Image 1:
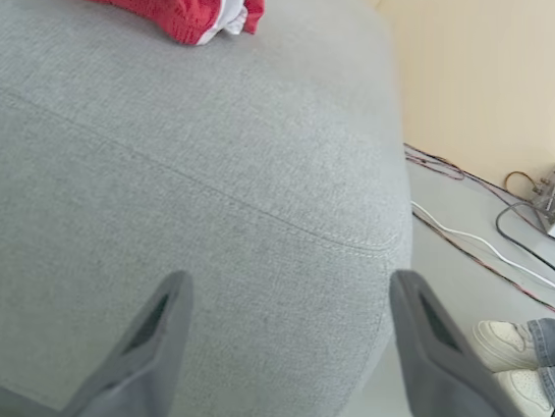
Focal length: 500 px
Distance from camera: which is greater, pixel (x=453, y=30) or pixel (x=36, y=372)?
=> pixel (x=453, y=30)
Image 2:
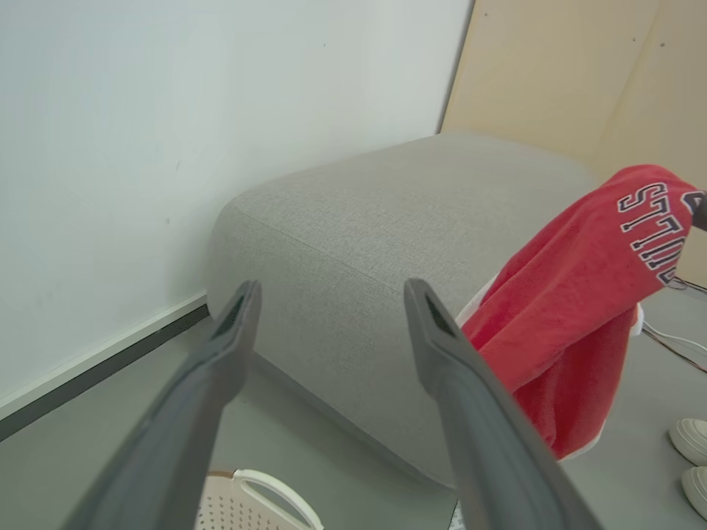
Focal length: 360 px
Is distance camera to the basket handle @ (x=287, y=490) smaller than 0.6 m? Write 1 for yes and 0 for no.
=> 1
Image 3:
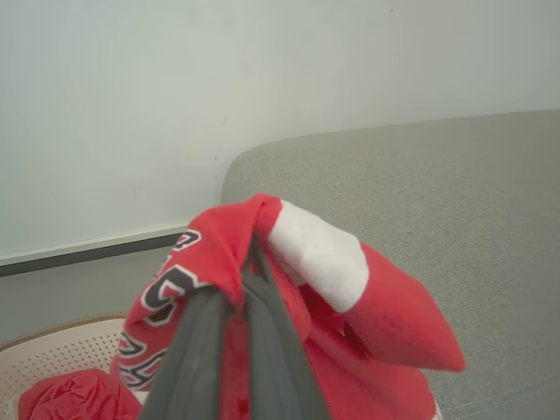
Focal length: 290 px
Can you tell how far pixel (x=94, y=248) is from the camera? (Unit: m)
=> 0.76 m
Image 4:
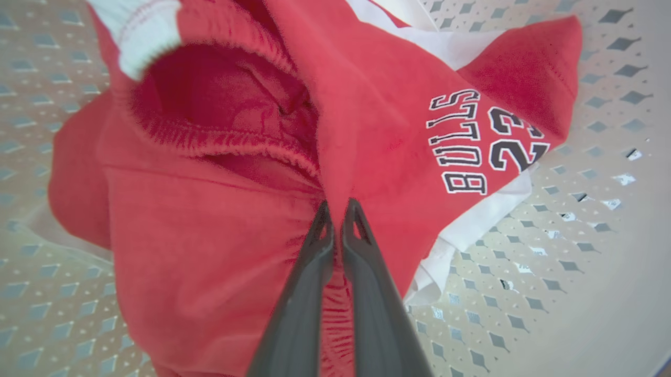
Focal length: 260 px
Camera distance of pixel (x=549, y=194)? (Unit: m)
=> 0.13 m
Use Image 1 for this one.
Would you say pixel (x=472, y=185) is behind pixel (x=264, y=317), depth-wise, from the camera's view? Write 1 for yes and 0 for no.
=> 1
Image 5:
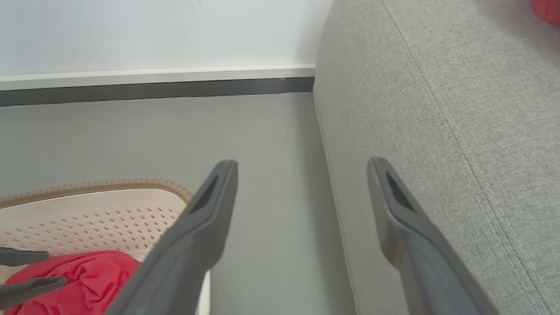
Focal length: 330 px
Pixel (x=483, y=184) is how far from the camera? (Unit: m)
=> 0.20 m
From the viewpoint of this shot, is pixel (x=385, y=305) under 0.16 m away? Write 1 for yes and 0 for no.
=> 0
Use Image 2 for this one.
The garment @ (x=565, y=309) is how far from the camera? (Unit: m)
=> 0.23 m
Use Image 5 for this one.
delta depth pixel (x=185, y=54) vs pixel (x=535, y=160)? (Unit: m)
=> 0.47 m
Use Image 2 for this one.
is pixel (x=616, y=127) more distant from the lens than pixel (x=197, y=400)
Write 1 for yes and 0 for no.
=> 1
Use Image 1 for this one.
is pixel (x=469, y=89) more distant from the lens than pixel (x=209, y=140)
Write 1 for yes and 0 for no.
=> 1
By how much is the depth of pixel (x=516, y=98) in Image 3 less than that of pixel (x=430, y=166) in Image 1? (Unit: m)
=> 0.65 m
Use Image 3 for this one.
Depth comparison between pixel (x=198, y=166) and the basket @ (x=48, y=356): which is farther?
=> pixel (x=198, y=166)
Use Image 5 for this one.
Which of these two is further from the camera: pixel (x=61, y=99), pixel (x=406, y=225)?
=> pixel (x=61, y=99)
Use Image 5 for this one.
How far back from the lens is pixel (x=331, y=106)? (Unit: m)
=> 0.45 m
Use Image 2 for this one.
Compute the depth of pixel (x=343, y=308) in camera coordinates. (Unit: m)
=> 0.49 m
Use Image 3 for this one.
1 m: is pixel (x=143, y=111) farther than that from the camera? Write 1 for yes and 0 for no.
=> 0
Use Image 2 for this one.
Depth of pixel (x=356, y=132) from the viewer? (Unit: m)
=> 1.09 m
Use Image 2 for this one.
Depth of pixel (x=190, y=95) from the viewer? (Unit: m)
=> 0.59 m
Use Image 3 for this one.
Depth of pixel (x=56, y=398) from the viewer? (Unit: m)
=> 0.42 m
